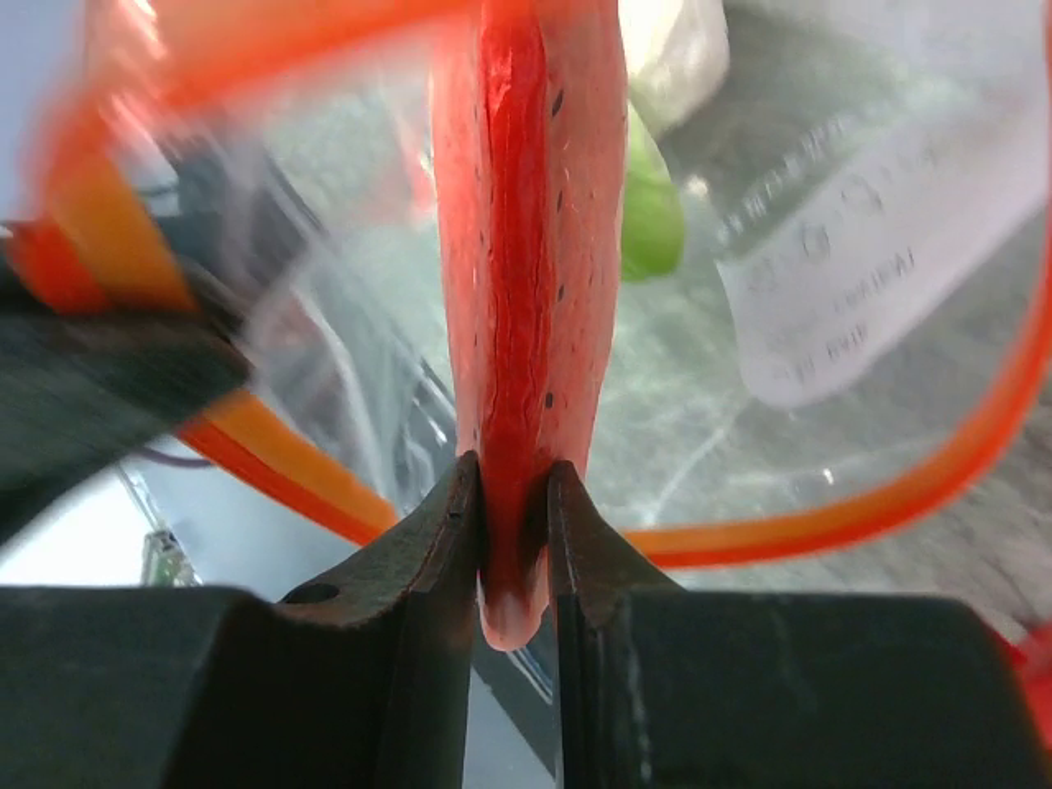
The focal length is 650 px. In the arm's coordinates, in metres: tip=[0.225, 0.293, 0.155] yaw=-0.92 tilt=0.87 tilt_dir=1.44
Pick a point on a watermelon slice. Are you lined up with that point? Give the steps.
Watermelon slice: pixel (528, 89)
Where the gripper would land if lowered vertically: (761, 353)
Error right in the picture ≈ 0.023 m, after correcting for the viewing angle (in raw pixels, the point is left of the landing spot)
Error up in the picture ≈ 0.077 m
Picture right, in the arm's axes = (cos(yaw), sin(yaw)) = (cos(-0.92), sin(-0.92)) = (0.606, -0.796)
Picture up, in the arm's axes = (-sin(yaw), cos(yaw)) = (0.796, 0.606)
Move = error right × picture right + error up × picture up = 0.023 × (0.606, -0.796) + 0.077 × (0.796, 0.606) = (0.075, 0.028) m
Target = tip + move = (0.225, 0.293) + (0.075, 0.028) = (0.300, 0.321) m
Distance to move = √(0.075² + 0.028²) = 0.080 m
Lined up (within 0.02 m)? 0.080 ≥ 0.02, so no
